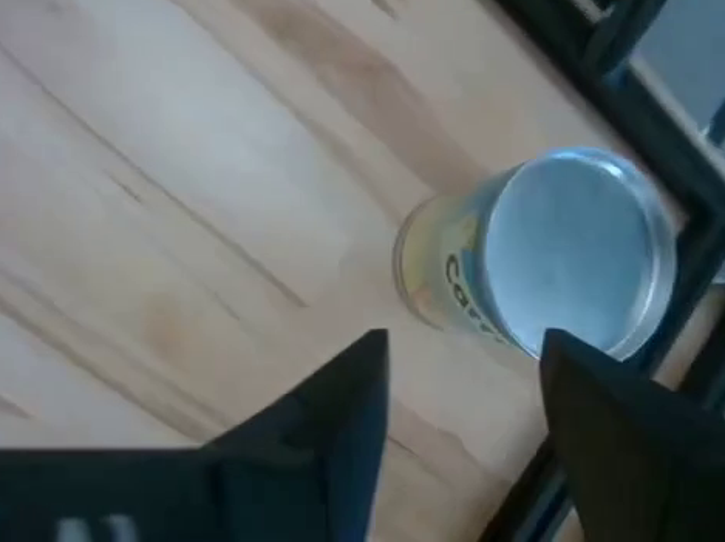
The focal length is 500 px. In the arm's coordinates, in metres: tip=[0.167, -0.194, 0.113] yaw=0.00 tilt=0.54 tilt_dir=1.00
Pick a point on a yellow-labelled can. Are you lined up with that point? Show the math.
Yellow-labelled can: at (552, 280)
Going straight down, the gripper lands at: (358, 329)
Offset right in the image ≈ 0.040 m
Offset up in the image ≈ 0.018 m
Image right, in the arm's axes = (cos(yaw), sin(yaw)) = (cos(0.00), sin(0.00)) = (1.000, 0.000)
Image up, in the arm's axes = (-sin(yaw), cos(yaw)) = (0.000, 1.000)
Move = offset right * image right + offset up * image up = 0.040 * (1.000, 0.000) + 0.018 * (0.000, 1.000) = (0.040, 0.018) m
New position = tip + move = (0.167, -0.194) + (0.040, 0.018) = (0.207, -0.176) m
Length of the move = sqrt(0.040^2 + 0.018^2) = 0.044 m
Lined up (within 0.02 m)? 0.044 >= 0.02, so no
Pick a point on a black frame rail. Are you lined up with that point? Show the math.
Black frame rail: at (722, 232)
Going straight down, the gripper lands at: (358, 329)
Offset right in the image ≈ 0.200 m
Offset up in the image ≈ 0.051 m
Image right, in the arm's axes = (cos(yaw), sin(yaw)) = (cos(0.00), sin(0.00)) = (1.000, 0.000)
Image up, in the arm's axes = (-sin(yaw), cos(yaw)) = (0.000, 1.000)
Move = offset right * image right + offset up * image up = 0.200 * (1.000, 0.000) + 0.051 * (0.000, 1.000) = (0.200, 0.051) m
New position = tip + move = (0.167, -0.194) + (0.200, 0.051) = (0.367, -0.143) m
Length of the move = sqrt(0.200^2 + 0.051^2) = 0.206 m
Lined up (within 0.02 m)? 0.206 >= 0.02, so no
